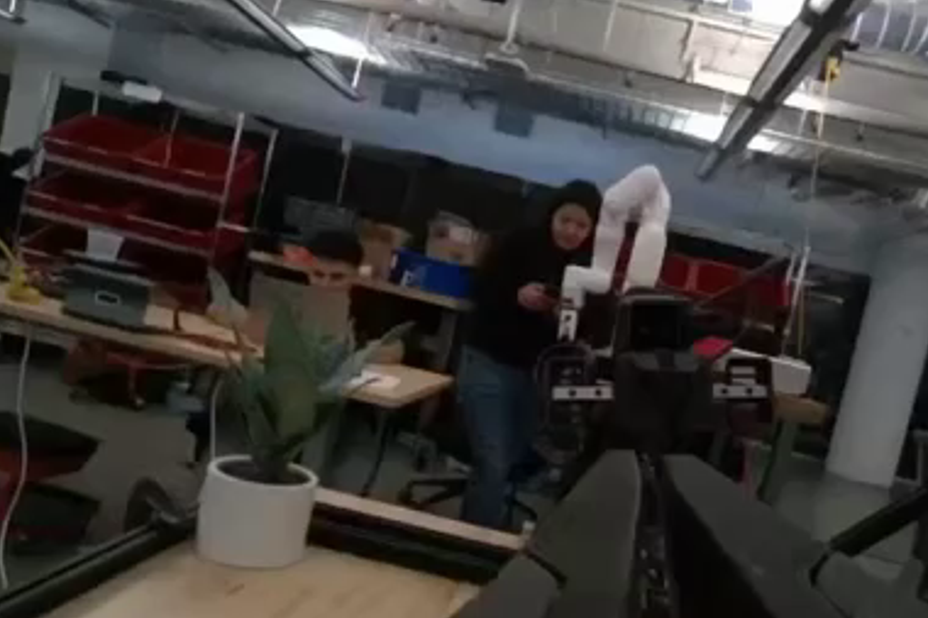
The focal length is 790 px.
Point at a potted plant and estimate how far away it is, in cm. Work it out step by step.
Pixel: (291, 382)
Opposite edges: (261, 568), (320, 331)
Size in pixels = sqrt((320 - 261)^2 + (568 - 331)^2) = 244 px
Physical size: about 21.3 cm
Distance from the camera = focal length * physical size / size in pixels = 790 * 21.3 / 244 = 69.0 cm
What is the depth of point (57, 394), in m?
3.64
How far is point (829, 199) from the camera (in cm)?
486.3
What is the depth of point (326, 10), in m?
4.37
